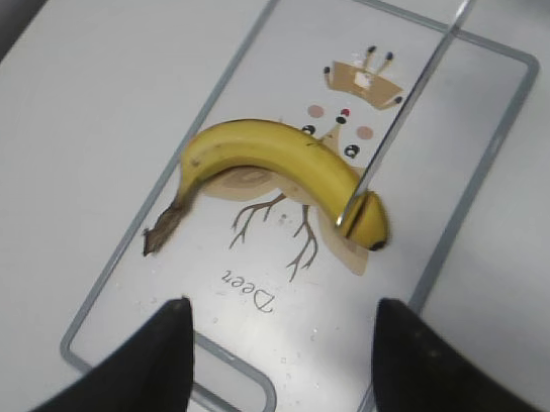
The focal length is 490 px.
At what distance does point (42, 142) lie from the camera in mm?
437

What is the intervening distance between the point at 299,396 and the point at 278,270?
89mm

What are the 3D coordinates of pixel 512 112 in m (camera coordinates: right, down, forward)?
(0.176, -0.070, 0.373)

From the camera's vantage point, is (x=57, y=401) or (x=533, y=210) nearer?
(x=57, y=401)

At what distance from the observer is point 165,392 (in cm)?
9.7

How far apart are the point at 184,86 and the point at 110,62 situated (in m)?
0.08

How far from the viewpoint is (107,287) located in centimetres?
39.0

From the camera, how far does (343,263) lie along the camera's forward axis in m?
0.36

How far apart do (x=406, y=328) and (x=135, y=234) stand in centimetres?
32.7

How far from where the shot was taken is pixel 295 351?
0.35 metres

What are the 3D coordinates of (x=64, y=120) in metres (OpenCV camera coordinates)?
(-0.186, -0.075, 0.439)

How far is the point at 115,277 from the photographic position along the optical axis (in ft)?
1.28

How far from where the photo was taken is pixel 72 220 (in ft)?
1.36

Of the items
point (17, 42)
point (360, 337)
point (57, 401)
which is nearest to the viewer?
point (57, 401)

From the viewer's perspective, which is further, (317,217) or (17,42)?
(17,42)

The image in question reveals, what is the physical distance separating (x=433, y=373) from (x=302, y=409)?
28.4 cm

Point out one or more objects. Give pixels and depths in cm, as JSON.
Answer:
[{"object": "banana", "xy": [270, 161], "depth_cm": 36.0}]

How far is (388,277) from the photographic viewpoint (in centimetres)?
35.6
